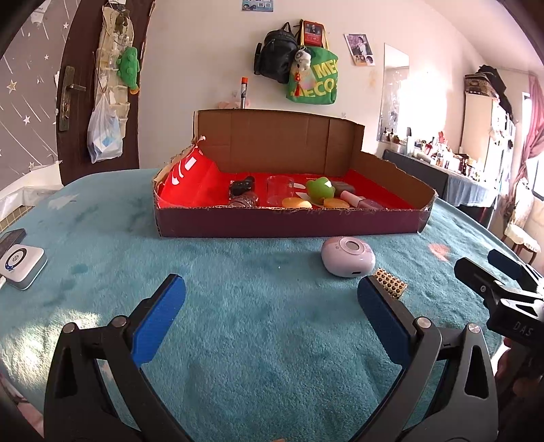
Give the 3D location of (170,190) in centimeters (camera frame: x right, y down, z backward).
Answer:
(-11.9, -3.1, -23.0)

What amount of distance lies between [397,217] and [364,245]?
0.086m

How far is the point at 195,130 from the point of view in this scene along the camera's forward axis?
36.5 cm

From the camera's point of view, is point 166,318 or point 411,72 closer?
point 166,318

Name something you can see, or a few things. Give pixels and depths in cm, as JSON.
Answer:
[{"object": "bead cube", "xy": [391, 286], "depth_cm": 13.6}, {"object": "box", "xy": [289, 223], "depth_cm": 21.1}, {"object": "lilac case", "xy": [349, 256], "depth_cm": 17.0}, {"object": "teal blanket", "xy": [238, 340], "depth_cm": 11.4}]

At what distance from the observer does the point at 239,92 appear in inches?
45.11

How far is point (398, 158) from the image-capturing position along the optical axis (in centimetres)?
129.5

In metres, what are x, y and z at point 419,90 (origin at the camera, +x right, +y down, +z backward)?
(1.327, -1.129, -1.254)

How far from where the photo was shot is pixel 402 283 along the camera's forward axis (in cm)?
13.7

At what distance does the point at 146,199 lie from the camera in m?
0.297

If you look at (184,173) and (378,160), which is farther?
(378,160)

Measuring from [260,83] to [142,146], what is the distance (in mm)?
890

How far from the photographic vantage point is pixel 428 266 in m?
0.189

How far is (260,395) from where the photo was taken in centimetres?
8.1

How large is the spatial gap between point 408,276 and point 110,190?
489mm

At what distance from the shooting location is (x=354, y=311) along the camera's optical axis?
0.140 metres

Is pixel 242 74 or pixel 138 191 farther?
pixel 242 74

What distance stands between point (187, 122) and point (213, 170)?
103.6cm
